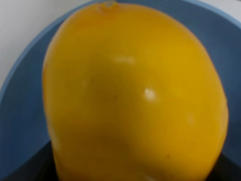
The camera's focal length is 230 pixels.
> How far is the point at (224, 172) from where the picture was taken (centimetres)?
Roughly 10 cm.
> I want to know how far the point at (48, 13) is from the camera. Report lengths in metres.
0.26 m or so.
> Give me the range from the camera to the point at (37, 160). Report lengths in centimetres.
Estimated at 10 cm.
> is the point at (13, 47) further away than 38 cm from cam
No
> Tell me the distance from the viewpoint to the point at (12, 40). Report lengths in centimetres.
26 cm, roughly.
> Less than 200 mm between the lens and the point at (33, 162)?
Yes
